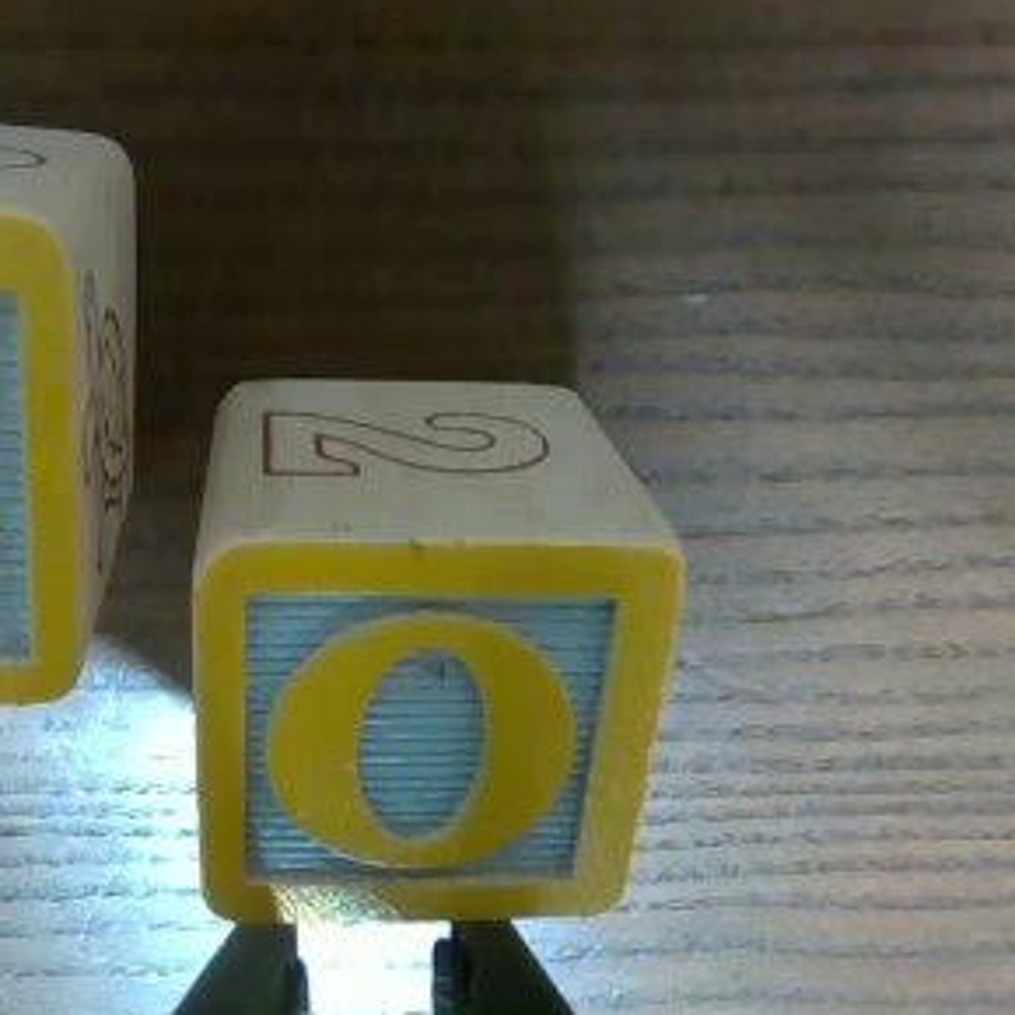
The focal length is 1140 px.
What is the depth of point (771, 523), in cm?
10.1
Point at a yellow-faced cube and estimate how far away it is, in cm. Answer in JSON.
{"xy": [435, 582], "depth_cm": 6.8}
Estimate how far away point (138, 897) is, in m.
0.116
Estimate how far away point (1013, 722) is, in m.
0.113
